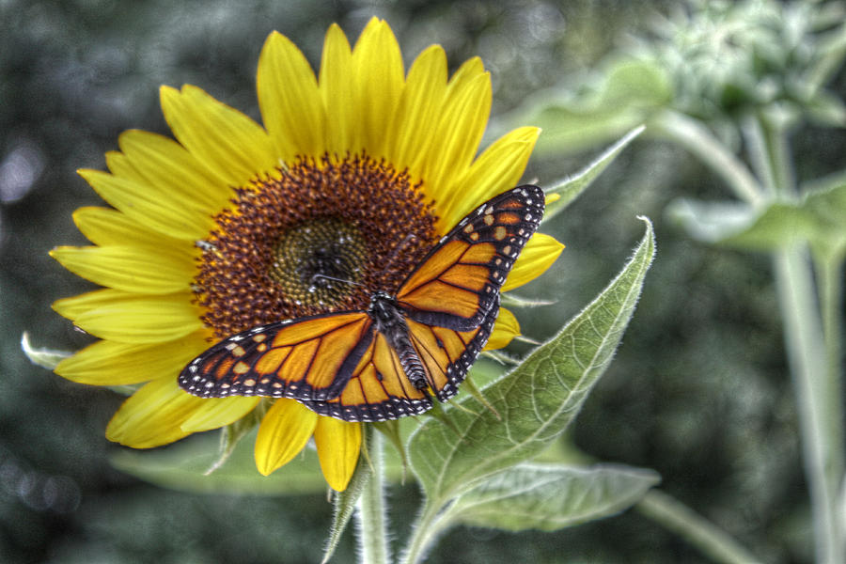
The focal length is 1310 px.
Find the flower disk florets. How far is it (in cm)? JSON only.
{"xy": [312, 243], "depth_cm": 36.4}
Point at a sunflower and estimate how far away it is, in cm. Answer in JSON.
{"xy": [277, 226], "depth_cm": 36.7}
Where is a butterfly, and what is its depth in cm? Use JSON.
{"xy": [384, 332], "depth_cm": 30.5}
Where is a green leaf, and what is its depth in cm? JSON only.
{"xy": [530, 396], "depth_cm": 28.6}
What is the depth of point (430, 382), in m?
0.292
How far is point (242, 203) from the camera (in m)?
0.362
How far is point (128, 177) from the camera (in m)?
0.342
